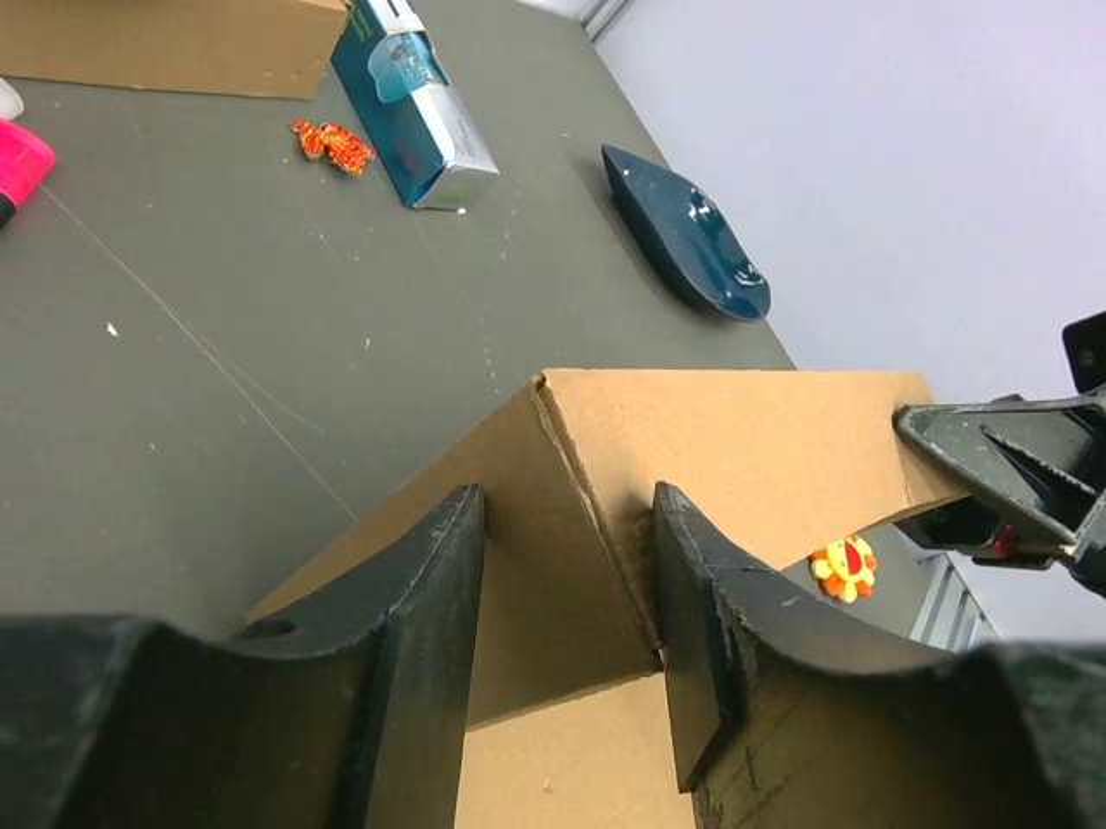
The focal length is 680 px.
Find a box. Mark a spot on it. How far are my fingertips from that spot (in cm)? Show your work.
Where the fingertips would meet: at (565, 502), depth ≈ 14.9 cm
Box: at (427, 142), depth ≈ 39.9 cm
Ahead = object depth - fingertip depth = 39.9 - 14.9 = 25.0 cm
Right of the fingertips ≈ -8.1 cm
Down from the fingertips ≈ -18.2 cm
Total distance = √(ahead² + right² + down²) = √(25.0² + (-8.1)² + (-18.2)²) = 32.0 cm
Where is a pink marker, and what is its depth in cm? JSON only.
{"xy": [28, 156], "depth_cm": 25.9}
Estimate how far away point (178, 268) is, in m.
0.296
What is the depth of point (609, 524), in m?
0.132
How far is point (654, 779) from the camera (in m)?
0.337
